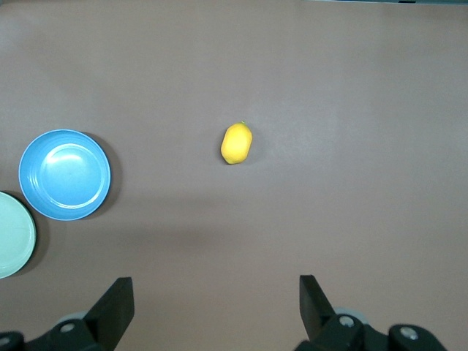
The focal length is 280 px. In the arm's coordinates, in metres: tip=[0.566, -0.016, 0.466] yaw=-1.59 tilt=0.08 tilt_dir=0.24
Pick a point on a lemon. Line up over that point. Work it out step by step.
Lemon: at (238, 137)
Spot straight below the gripper: (233, 194)
Offset right in the image ≈ 0.013 m
Offset up in the image ≈ 0.121 m
Image right, in the arm's axes = (cos(yaw), sin(yaw)) = (cos(-1.59), sin(-1.59)) = (-0.019, -1.000)
Image up, in the arm's axes = (-sin(yaw), cos(yaw)) = (1.000, -0.019)
Move = offset right · image right + offset up · image up = 0.013 · (-0.019, -1.000) + 0.121 · (1.000, -0.019) = (0.121, -0.015) m
New position = tip + move = (0.566, -0.016) + (0.121, -0.015) = (0.687, -0.031) m
Distance to move = √(0.121² + (-0.015)²) = 0.122 m
Already lined up (within 0.02 m)? 0.122 ≥ 0.02, so no
